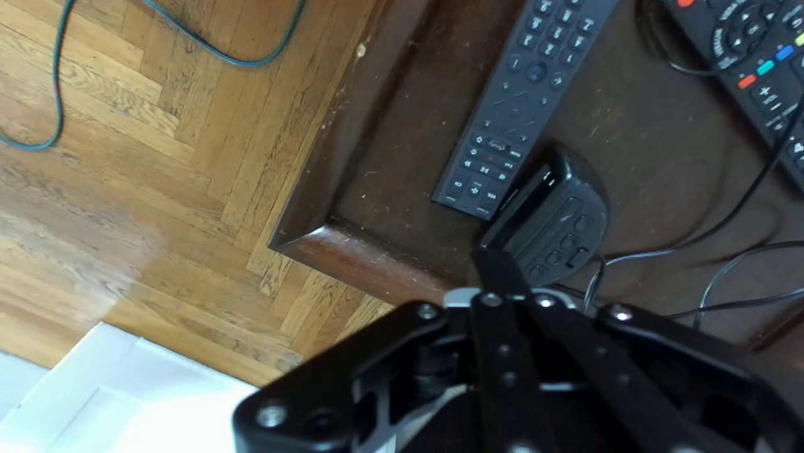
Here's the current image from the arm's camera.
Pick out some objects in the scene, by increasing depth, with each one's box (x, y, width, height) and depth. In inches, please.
- black remote control: [662, 0, 142, 191], 9.9 in
- black remote control: [432, 0, 187, 220], 10.3 in
- black cable: [634, 0, 147, 77], 10.8 in
- black cable: [584, 94, 220, 213], 10.9 in
- black electronic device: [480, 147, 129, 140], 11.8 in

